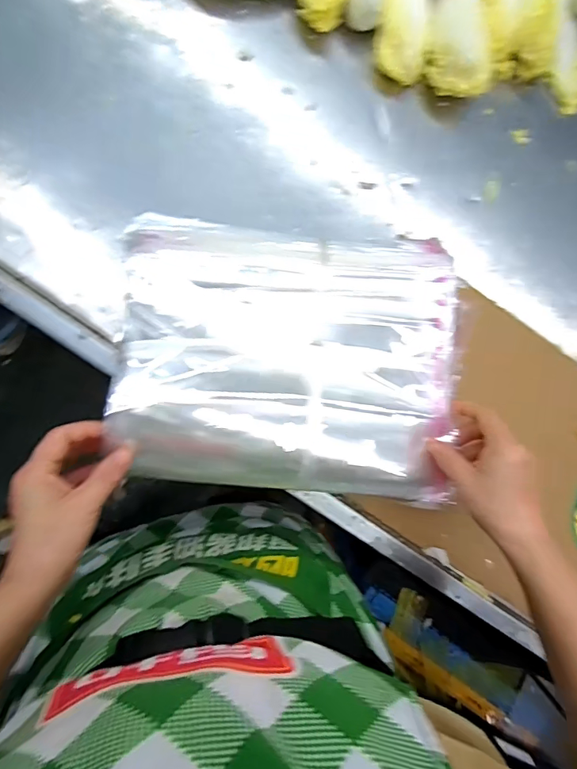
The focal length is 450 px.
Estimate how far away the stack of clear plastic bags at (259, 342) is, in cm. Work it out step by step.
Edges: (119, 346), (454, 380)
Physical size ≈ 30.6 cm
Apparent size = √((454 − 119)² + (380 − 346)²) = 337 px
Distance = focal length × physical size / apparent size = 450 × 30.6 / 337 = 40.9 cm
